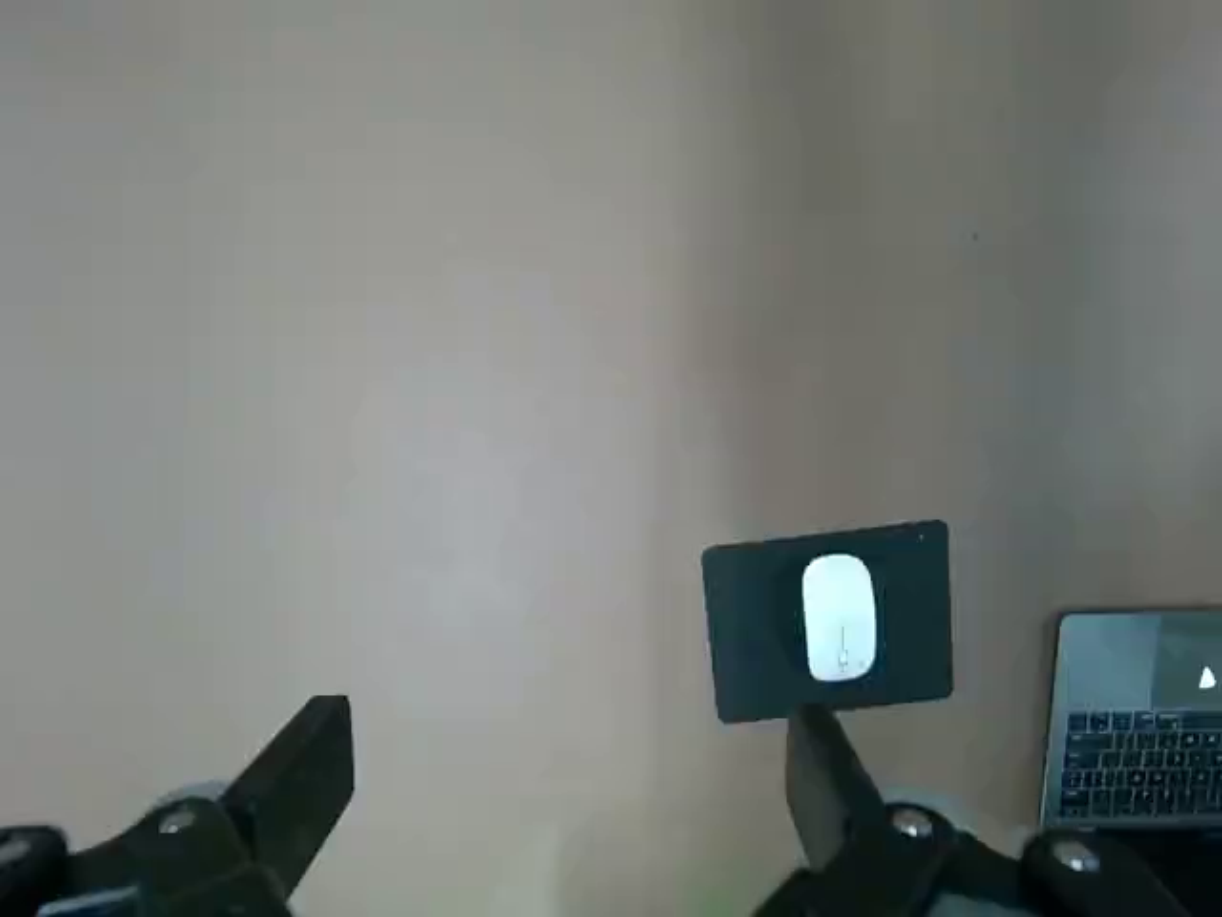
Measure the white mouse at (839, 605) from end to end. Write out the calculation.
True size ≈ 11.0 cm
Edge pixels: (839, 554), (839, 681)
Size in pixels = 681 - 554 = 127 px
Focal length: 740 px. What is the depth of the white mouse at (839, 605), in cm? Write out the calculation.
Distance = focal length * true size / size in pixels = 740 * 11.0 / 127 = 64.1 cm
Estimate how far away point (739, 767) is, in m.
0.660
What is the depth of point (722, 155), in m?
0.565
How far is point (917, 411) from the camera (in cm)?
60.1
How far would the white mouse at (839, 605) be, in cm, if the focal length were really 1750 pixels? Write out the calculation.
Distance = focal length * true size / size in pixels = 1750 * 11.0 / 127 = 151.6 cm
